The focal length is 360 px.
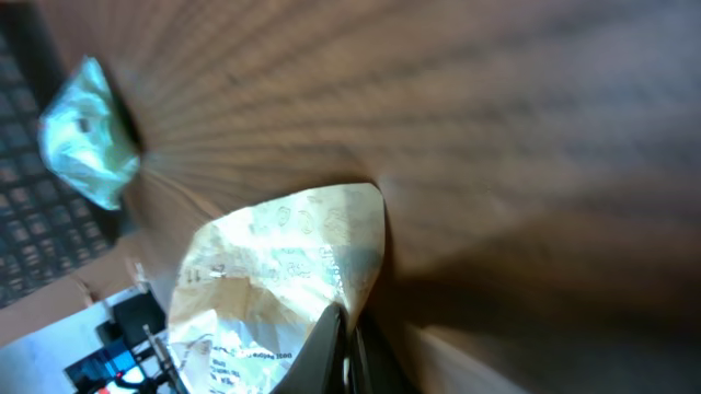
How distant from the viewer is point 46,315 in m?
0.734

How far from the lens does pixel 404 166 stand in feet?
0.239

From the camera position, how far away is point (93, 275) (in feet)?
2.605

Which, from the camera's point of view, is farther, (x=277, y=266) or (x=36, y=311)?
(x=36, y=311)

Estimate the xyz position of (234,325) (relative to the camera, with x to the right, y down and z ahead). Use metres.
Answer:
(-0.039, 0.045, 0.122)

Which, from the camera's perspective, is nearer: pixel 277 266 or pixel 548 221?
pixel 548 221

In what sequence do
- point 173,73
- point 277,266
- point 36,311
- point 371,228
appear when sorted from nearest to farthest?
point 371,228, point 277,266, point 173,73, point 36,311

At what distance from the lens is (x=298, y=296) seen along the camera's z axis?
0.108 meters

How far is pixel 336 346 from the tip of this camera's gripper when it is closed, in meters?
0.023

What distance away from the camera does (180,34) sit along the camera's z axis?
13.2 cm

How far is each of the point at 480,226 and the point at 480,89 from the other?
0.080ft

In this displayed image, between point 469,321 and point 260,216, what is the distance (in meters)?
0.071

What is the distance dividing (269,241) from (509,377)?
7.4 cm

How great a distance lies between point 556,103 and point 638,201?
0.64 inches

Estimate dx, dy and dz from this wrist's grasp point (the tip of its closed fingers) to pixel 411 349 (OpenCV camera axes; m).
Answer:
(0.018, 0.008, 0.002)

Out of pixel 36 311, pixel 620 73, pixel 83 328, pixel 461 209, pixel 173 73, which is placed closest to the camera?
pixel 620 73

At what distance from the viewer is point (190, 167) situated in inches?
7.46

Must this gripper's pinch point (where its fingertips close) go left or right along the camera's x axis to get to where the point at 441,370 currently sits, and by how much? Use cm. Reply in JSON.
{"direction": "right", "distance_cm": 2.4}

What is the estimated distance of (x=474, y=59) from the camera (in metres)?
0.054

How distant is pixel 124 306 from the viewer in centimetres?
271.4

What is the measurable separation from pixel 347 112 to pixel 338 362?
0.175ft

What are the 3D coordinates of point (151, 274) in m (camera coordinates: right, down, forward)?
(-0.337, 0.135, 0.607)

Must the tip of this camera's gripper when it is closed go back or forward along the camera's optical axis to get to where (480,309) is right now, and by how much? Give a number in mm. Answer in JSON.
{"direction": "back", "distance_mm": 22}

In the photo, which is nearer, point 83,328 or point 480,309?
point 480,309

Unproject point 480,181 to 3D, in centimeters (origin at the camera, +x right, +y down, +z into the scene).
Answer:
(2.3, -0.2, 6.1)

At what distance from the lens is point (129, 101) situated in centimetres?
23.6

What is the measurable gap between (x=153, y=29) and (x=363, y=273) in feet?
0.456
